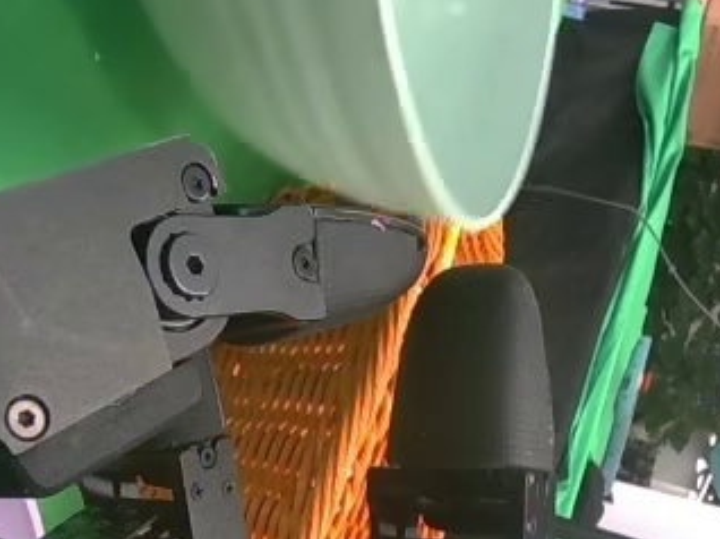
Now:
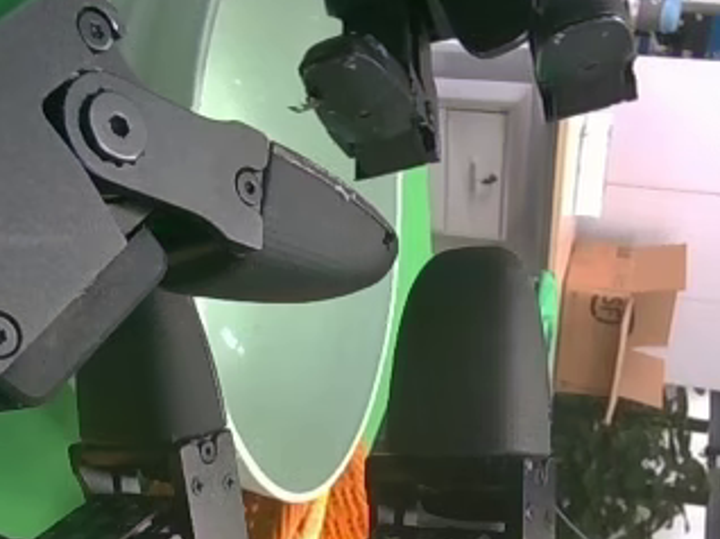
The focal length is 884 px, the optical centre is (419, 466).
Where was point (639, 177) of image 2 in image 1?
out of view
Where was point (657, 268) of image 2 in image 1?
out of view
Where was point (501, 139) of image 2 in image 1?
out of view
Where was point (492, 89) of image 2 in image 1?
out of view
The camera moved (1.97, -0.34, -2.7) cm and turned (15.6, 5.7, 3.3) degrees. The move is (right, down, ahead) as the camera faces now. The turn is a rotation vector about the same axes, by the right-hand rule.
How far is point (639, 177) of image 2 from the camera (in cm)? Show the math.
In image 1: out of view, so can't triangulate
Estimated depth ≈ 232.4 cm
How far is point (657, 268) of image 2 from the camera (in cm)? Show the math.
In image 1: out of view, so can't triangulate
Estimated depth ≈ 230.4 cm
